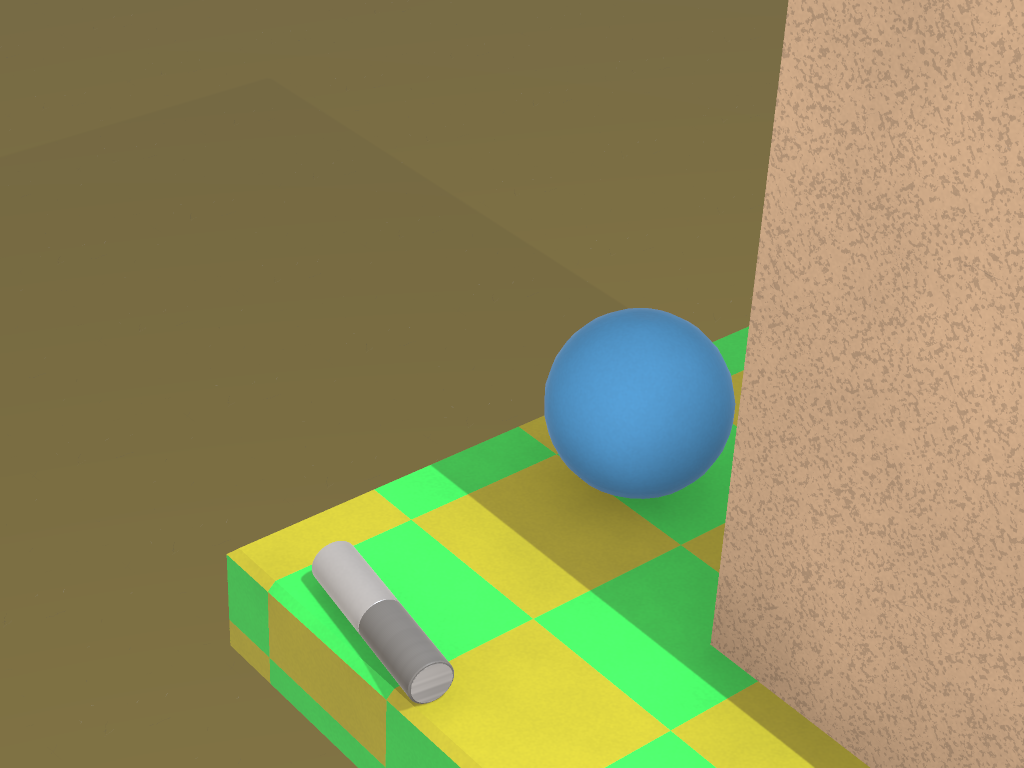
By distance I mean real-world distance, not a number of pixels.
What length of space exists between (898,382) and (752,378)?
0.126 feet

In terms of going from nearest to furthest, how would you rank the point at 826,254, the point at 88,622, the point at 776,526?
1. the point at 826,254
2. the point at 776,526
3. the point at 88,622

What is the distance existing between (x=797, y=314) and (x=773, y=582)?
61 millimetres

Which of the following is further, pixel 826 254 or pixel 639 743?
pixel 639 743

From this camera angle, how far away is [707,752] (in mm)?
420

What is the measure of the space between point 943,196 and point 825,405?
2.16 inches

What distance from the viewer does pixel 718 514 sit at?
1.590 ft

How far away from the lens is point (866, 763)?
0.419 metres

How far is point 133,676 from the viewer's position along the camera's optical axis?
1.790 meters

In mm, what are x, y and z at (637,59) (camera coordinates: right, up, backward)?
(166, 429, -2835)

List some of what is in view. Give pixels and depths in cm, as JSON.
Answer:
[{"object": "ball", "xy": [639, 403], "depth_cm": 46.1}]

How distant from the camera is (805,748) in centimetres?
42.2

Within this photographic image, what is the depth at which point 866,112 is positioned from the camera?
36.1 cm

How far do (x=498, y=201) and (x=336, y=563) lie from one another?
2.064 meters

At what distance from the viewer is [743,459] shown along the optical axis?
418mm

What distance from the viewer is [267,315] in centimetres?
226.9

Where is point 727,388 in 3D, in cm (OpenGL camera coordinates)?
(4.7, -0.1, -47.3)

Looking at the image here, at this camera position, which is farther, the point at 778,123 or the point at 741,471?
the point at 741,471
